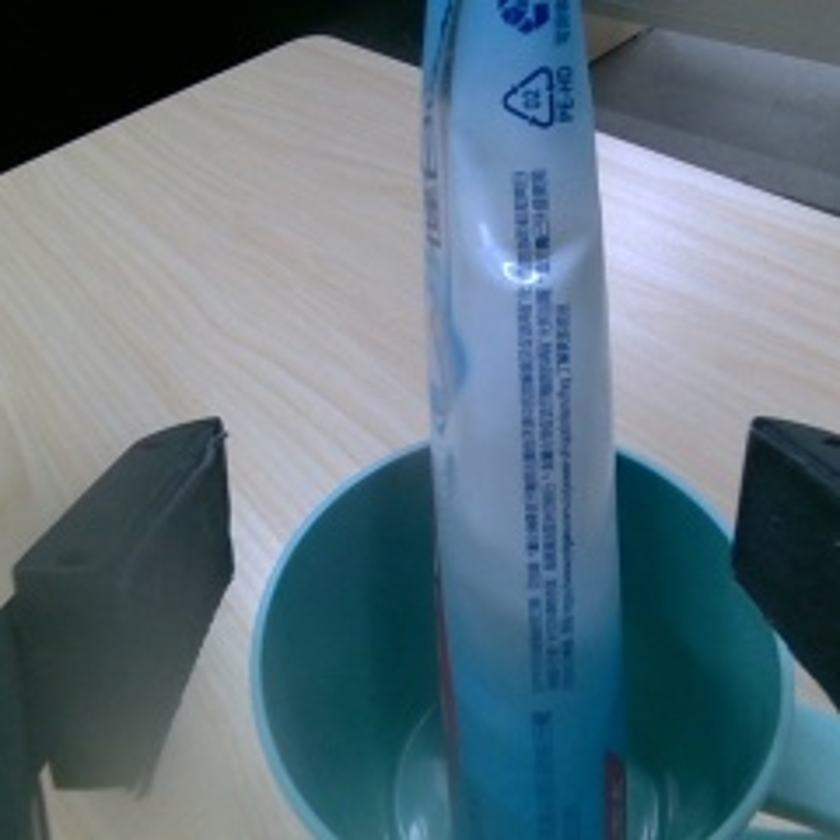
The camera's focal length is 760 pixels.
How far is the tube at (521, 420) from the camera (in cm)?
11.5
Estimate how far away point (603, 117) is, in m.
1.78
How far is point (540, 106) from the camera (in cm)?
9.7
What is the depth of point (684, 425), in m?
0.28
